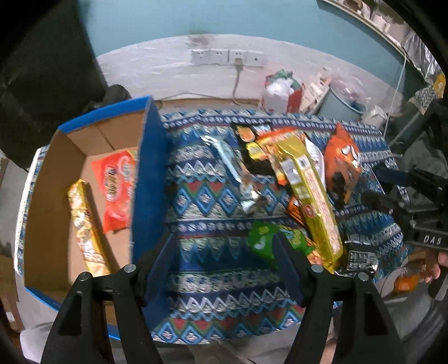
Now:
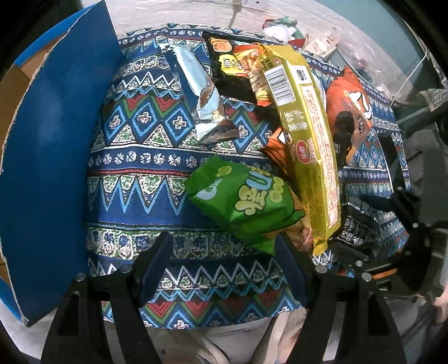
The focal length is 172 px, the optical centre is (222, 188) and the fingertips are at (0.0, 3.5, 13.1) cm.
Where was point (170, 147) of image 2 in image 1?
[226, 218]
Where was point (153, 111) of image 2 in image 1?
[210, 192]
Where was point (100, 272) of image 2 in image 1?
[179, 305]
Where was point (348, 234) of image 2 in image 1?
[354, 263]
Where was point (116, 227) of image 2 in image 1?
[196, 272]
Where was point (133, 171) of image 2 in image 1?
[205, 236]
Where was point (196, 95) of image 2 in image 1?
[238, 181]
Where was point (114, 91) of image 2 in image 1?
[172, 174]
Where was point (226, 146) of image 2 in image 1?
[260, 212]
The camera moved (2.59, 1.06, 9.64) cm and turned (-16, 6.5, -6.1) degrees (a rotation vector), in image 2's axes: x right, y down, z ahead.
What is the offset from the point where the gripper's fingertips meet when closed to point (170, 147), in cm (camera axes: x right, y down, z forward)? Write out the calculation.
Match in image 1: (226, 218)
Lens distortion: too large to triangulate
Estimated depth ≈ 15.8 cm
Right of the camera ≈ -5.1 cm
Down from the camera ≈ -4.0 cm
From the fingertips = (right, down, depth) − fingertips = (-5.1, -4.0, 15.8) − (0.0, 3.5, 13.1) = (-5.1, -7.5, 2.7) cm
Would closing now pinch that exact spot? no
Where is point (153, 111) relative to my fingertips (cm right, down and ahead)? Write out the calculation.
Match in image 1: (210, 192)
Lens distortion: too large to triangulate
Estimated depth ≈ 15.4 cm
Right of the camera ≈ -7.1 cm
Down from the camera ≈ -8.0 cm
From the fingertips = (right, down, depth) − fingertips = (-7.1, -8.0, 15.4) − (0.0, 3.5, 13.1) = (-7.1, -11.5, 2.3) cm
Would closing now pinch that exact spot? no
